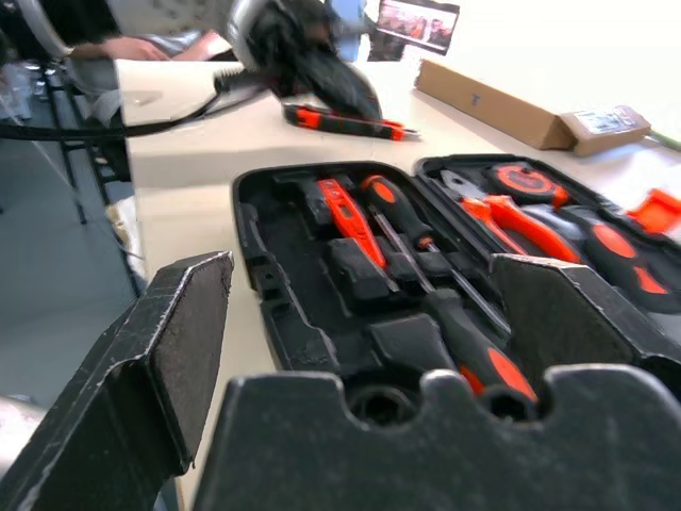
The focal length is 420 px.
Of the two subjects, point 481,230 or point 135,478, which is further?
point 481,230

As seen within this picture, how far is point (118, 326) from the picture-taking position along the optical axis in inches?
2.52

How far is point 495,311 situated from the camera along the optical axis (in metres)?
0.236

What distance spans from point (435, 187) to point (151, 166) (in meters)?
0.223

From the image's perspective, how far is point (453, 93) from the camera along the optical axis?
0.619 m

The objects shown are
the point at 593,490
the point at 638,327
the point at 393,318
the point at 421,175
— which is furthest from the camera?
the point at 421,175

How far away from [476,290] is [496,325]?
0.100ft

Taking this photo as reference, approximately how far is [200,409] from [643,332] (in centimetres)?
7.2

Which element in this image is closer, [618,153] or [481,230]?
[481,230]

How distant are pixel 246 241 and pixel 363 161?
0.406 ft

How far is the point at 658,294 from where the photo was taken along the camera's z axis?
25.6cm

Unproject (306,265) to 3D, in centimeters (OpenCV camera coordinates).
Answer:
(-1.7, 0.7, 26.9)

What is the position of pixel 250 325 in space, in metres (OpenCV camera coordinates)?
(-0.044, 0.038, 0.223)

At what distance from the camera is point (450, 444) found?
0.148 feet

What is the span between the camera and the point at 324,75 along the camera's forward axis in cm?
31.1

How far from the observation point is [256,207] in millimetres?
289

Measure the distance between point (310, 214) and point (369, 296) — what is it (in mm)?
86

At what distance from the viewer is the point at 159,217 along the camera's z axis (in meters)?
0.282

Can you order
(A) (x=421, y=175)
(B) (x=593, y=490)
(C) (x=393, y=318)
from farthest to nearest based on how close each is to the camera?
1. (A) (x=421, y=175)
2. (C) (x=393, y=318)
3. (B) (x=593, y=490)

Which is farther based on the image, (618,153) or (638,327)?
(618,153)

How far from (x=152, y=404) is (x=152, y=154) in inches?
12.71

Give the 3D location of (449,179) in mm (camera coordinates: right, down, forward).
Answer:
(97, -63, 354)

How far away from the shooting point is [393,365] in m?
0.194
